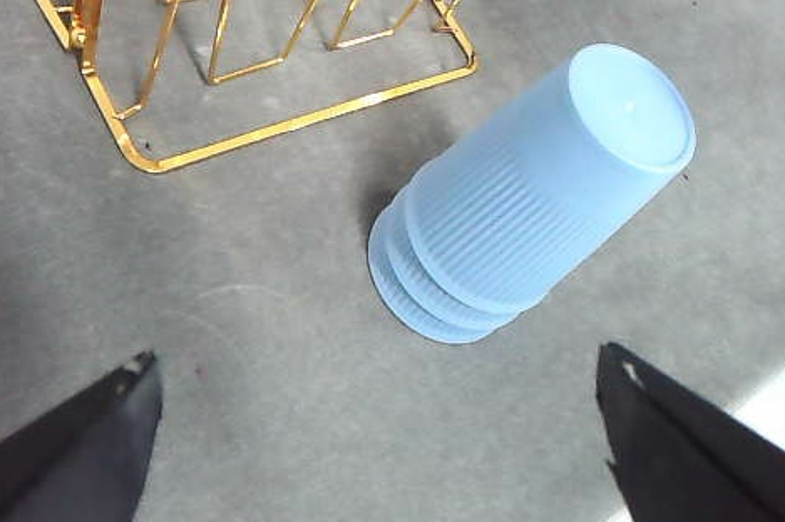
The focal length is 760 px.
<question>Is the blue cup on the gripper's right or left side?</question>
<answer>Relative to the end effector, the blue cup falls on the right.</answer>
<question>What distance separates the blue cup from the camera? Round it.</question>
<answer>The blue cup lies at roughly 30 cm from the camera.</answer>
